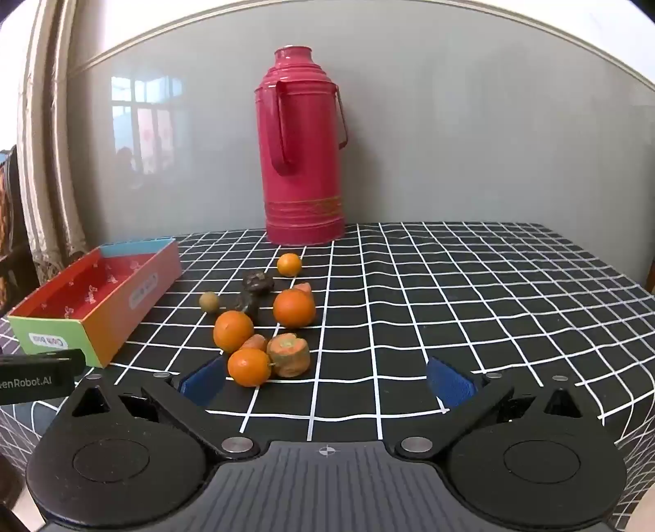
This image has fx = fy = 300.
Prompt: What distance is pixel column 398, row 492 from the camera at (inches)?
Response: I'd estimate 1.7 in.

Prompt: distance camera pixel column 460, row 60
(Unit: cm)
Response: It's 48.9 cm away.

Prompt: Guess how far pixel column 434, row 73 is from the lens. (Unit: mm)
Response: The depth is 510 mm.

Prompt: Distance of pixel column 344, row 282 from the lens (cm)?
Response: Looks like 39.2 cm.

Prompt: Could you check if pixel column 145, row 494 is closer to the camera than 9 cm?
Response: yes

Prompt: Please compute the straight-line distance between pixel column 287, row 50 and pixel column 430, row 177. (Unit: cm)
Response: Approximately 39.1 cm.

